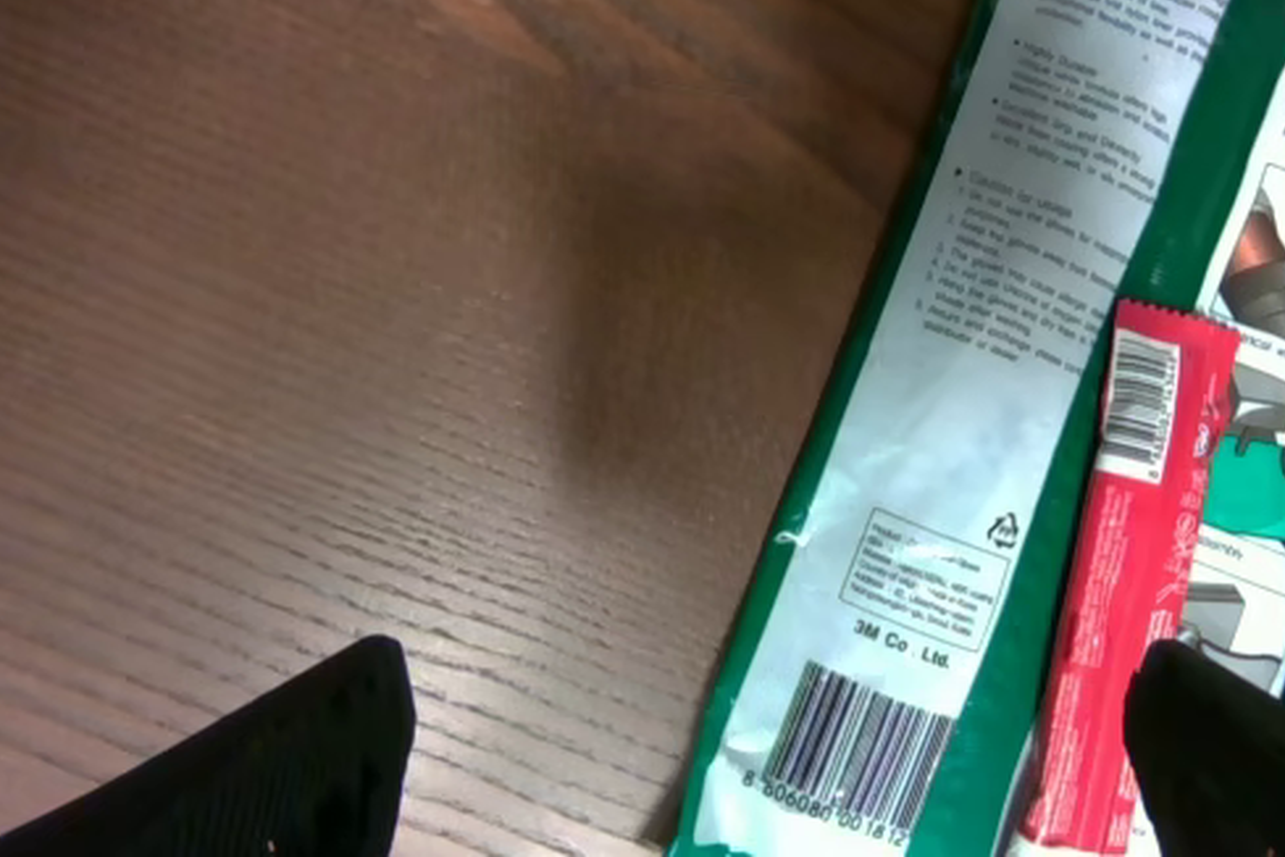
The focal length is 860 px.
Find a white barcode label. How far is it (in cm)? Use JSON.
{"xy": [1144, 358], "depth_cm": 19.5}
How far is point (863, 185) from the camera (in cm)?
20.3
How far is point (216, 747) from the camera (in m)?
0.07
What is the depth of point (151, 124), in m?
0.18
